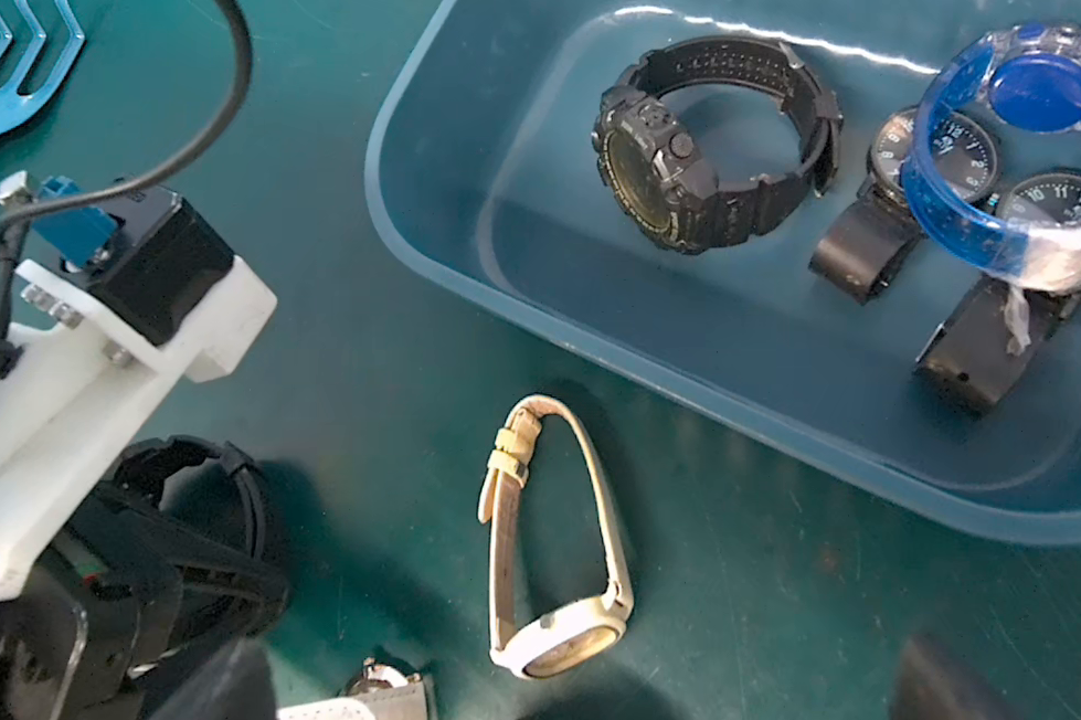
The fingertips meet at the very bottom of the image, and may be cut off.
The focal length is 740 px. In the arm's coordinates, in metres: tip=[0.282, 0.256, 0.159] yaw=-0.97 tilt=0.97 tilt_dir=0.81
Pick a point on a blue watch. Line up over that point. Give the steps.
Blue watch: pixel (1053, 81)
Spot straight below the gripper: (701, 703)
Gap right in the image ≈ 0.125 m
Gap up in the image ≈ 0.161 m
Image right, in the arm's axes = (cos(yaw), sin(yaw)) = (cos(-0.97), sin(-0.97)) = (0.565, -0.825)
Image up, in the arm's axes = (-sin(yaw), cos(yaw)) = (0.825, 0.565)
Move = gap right · image right + gap up · image up = 0.125 · (0.565, -0.825) + 0.161 · (0.825, 0.565) = (0.203, -0.012) m
Goal = tip + move = (0.282, 0.256) + (0.203, -0.012) = (0.485, 0.244) m
Distance to move = √(0.203² + (-0.012)²) = 0.203 m
Lined up to begin with (within 0.02 m)? 0.203 ≥ 0.02, so no
